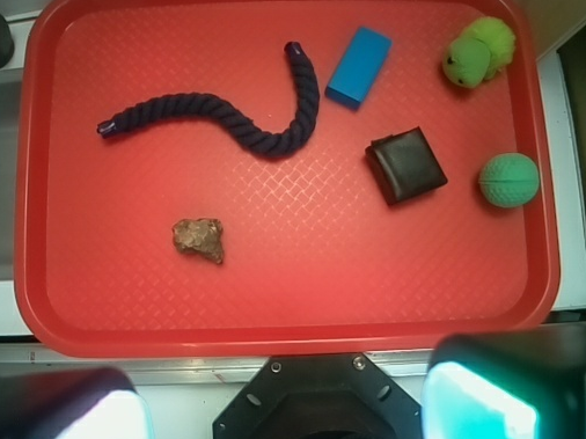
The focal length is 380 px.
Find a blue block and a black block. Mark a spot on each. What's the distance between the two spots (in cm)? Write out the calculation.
Blue block: at (359, 67), depth ≈ 28.6 cm
Black block: at (407, 165), depth ≈ 26.9 cm
Gap across the image ≈ 8.4 cm
Depth gap = 28.6 - 26.9 = 1.7 cm
Straight-line distance = sqrt(gap across the image^2 + depth gap^2) = sqrt(8.4^2 + 1.7^2) = 8.6 cm
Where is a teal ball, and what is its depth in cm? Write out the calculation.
Pixel: (508, 180)
Edges: (478, 180), (540, 180)
Size in the image = 540 - 478 = 62 px
True size ≈ 4.2 cm
Depth = focal length * true size / size in the image = 380 * 4.2 / 62 = 25.7 cm
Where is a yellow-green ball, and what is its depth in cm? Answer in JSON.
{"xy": [478, 53], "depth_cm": 26.8}
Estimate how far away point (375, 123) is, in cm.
29.3
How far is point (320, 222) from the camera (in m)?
0.29
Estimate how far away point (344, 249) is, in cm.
28.4
